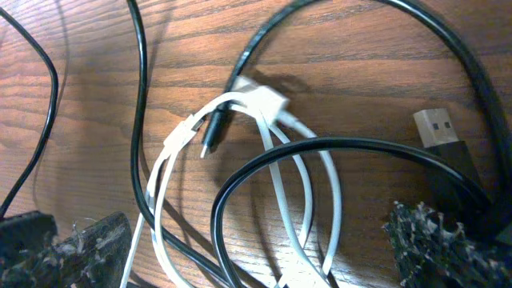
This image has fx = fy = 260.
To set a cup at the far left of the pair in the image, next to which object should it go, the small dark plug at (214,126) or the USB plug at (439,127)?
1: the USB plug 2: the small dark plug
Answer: 2
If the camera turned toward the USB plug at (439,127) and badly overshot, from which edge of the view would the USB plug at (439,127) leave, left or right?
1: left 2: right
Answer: 1
